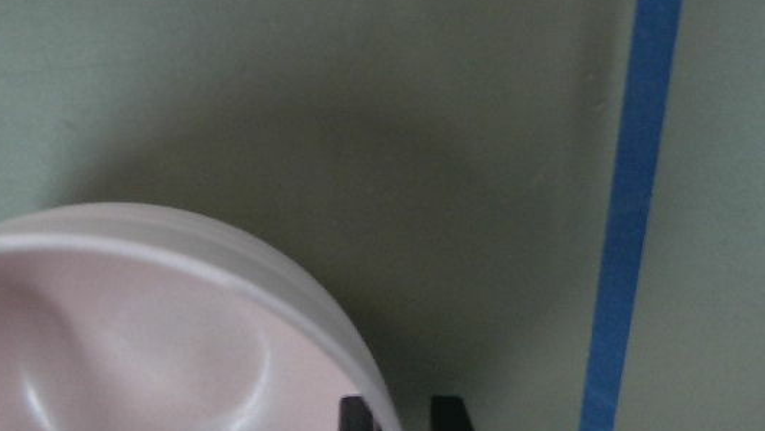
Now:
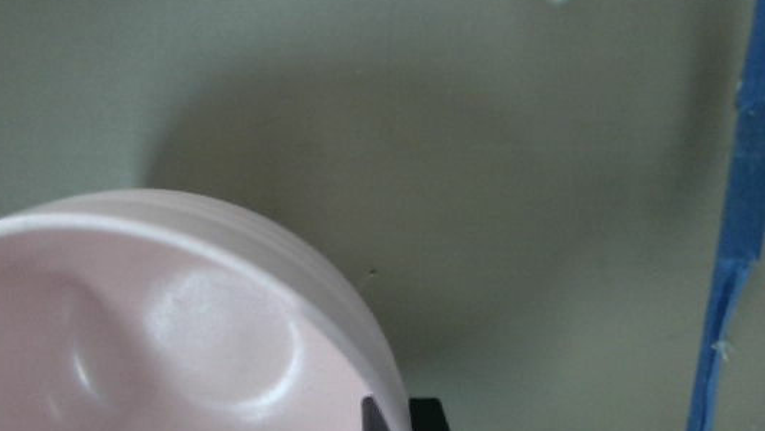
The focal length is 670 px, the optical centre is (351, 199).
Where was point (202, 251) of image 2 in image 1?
moved
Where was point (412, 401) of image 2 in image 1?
on the gripper
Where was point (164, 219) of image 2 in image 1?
moved
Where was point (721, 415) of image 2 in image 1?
out of view
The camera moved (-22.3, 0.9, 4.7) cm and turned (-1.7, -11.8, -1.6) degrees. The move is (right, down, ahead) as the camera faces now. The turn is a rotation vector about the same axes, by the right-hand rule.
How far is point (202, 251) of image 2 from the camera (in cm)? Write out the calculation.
Same point in image 1: it moved, so can't triangulate
Depth ≈ 11.5 cm
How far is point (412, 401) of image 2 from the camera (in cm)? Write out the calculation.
Same point in image 1: it moves with the camera, so can't triangulate
Depth ≈ 15.5 cm
